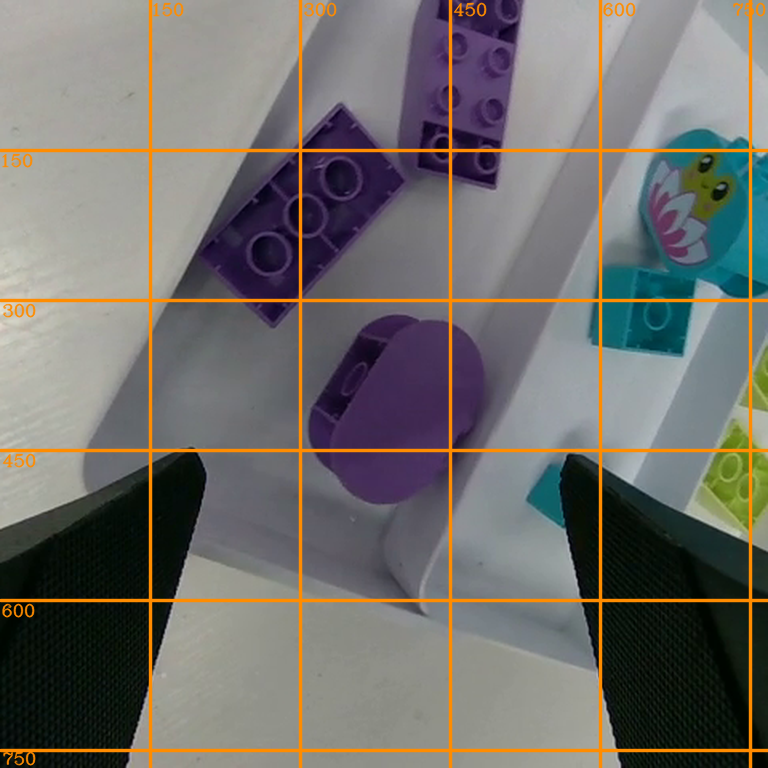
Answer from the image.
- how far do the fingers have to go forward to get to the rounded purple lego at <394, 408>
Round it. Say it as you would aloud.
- four centimetres
